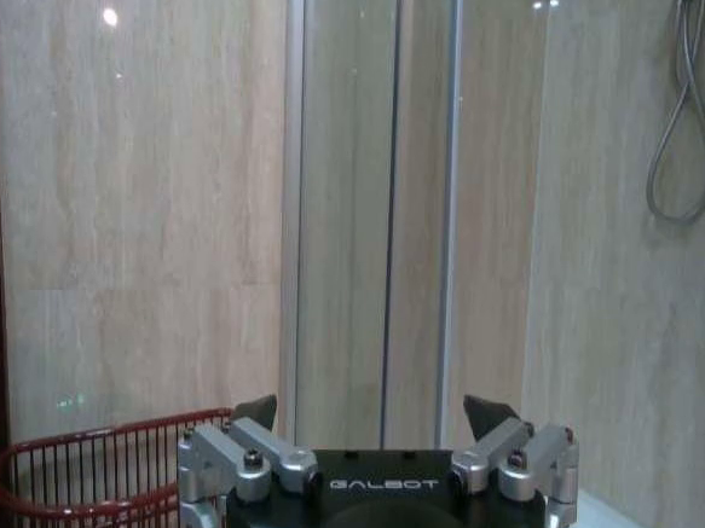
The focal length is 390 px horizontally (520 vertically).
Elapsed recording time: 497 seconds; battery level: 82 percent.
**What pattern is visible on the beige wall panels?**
The panels bear faint vertical streaks resembling wood grain or veined stone.

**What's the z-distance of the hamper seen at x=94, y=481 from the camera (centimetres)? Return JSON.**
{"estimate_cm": 77.6}

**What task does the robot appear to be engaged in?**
Possibly approaching a basket

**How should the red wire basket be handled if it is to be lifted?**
Grip its rim firmly and lift steadily

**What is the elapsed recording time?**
497 seconds

